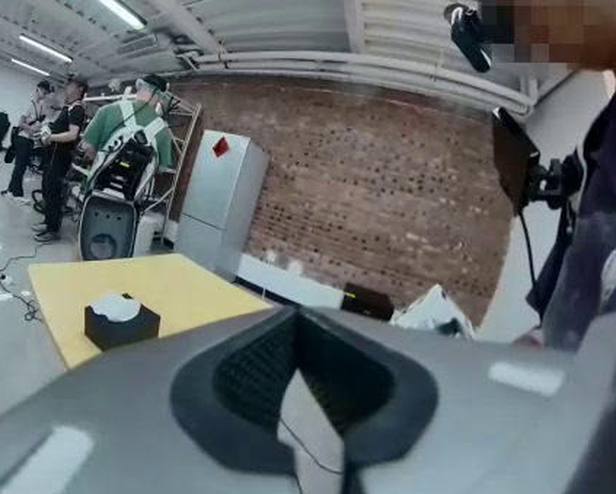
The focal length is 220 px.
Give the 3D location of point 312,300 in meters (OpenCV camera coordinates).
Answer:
(0.048, 0.566, 2.341)

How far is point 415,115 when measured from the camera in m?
1.84

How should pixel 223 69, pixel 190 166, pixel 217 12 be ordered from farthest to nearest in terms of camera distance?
pixel 190 166 > pixel 223 69 > pixel 217 12

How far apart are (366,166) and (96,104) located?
186.59 inches

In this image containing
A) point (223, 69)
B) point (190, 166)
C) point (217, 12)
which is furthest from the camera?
point (190, 166)

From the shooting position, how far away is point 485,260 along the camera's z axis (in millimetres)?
1878

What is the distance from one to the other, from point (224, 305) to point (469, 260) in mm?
2182

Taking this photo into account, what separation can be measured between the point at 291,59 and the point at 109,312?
2.53 m

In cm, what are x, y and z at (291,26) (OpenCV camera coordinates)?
(-13.0, -227.7, 157.9)

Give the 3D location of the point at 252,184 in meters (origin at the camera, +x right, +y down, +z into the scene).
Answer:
(-0.549, -0.611, 2.064)

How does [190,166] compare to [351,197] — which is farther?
[190,166]

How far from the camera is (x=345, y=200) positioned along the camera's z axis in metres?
2.13

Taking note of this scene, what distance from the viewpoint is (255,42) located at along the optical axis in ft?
6.33

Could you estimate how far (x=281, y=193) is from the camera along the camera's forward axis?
2.28 meters

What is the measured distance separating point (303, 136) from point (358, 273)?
153.4cm

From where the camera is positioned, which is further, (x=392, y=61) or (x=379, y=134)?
(x=379, y=134)

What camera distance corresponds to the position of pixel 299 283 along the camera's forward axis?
7.718ft

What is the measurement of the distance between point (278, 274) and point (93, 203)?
70.77 inches

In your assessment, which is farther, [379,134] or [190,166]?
[190,166]

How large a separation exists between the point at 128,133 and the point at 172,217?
6.258 ft

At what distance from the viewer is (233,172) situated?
5.724 feet

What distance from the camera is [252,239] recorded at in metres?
2.42

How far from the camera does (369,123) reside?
6.433 feet
